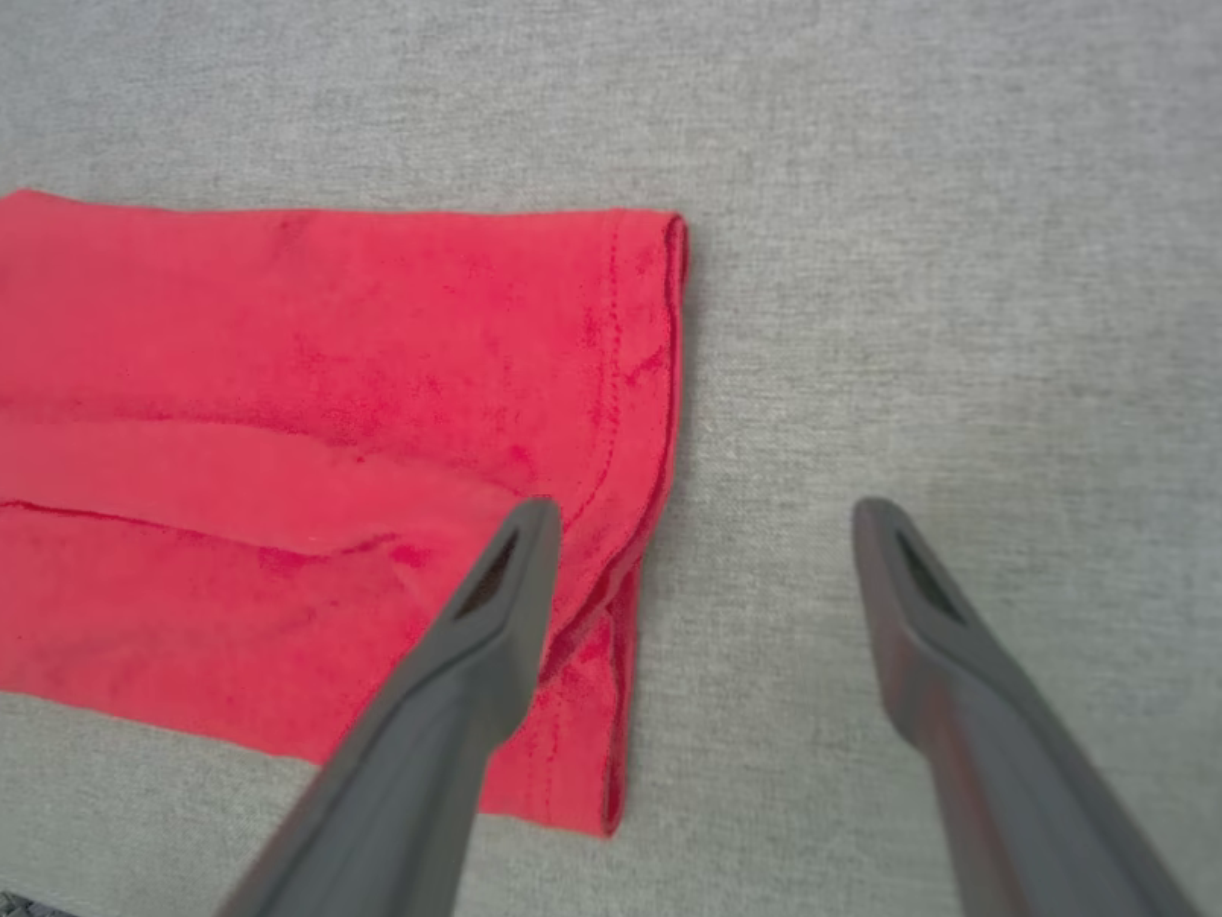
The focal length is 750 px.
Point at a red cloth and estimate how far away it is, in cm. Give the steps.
Pixel: (215, 414)
Opposite edges: (189, 730), (204, 213)
Size in pixels = √((204 − 189)² + (730 − 213)²) = 517 px
Actual size ≈ 14.2 cm
Distance from the camera = focal length × actual size / size in pixels = 750 × 14.2 / 517 = 20.6 cm
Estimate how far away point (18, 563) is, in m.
0.207
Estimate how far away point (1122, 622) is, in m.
0.151
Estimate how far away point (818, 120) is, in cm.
17.5
